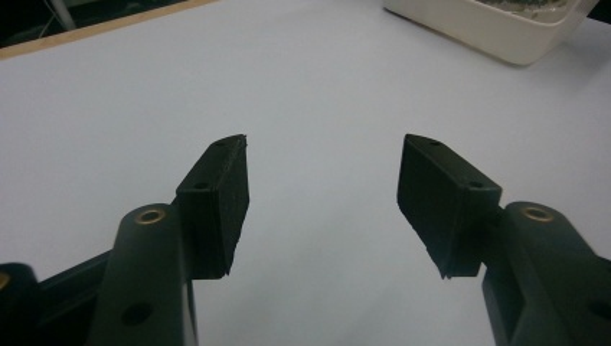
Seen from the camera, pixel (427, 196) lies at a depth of 93 millimetres.
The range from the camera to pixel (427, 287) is 183 millimetres.
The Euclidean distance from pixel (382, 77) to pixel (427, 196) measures 262 millimetres.
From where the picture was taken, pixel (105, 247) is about 190 millimetres away.
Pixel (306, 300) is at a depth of 175 millimetres.
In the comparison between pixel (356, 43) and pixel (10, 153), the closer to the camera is pixel (10, 153).
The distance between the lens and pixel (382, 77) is 328 millimetres.
